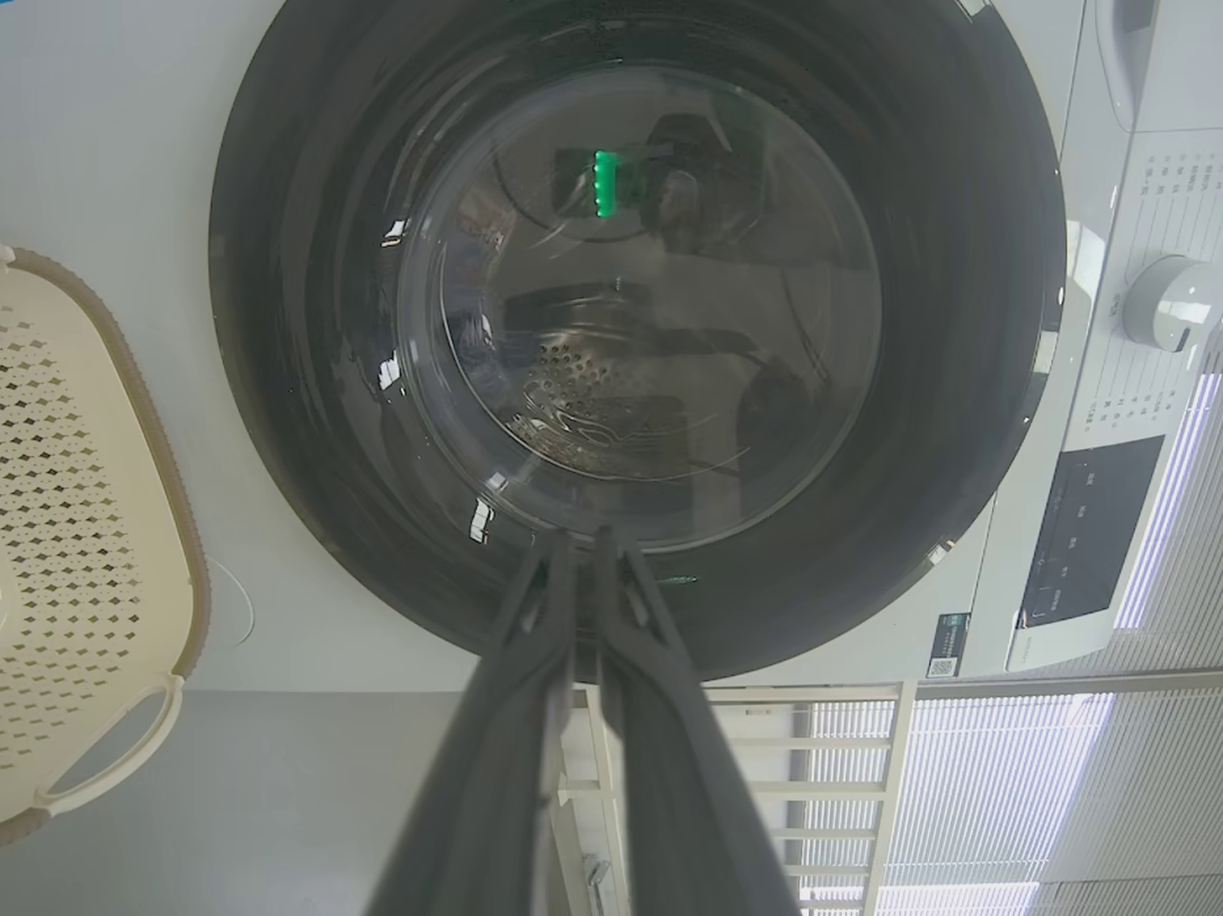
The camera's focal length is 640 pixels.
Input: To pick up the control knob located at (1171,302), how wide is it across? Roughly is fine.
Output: around 6 cm
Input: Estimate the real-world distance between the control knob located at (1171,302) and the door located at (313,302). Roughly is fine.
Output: around 54 cm
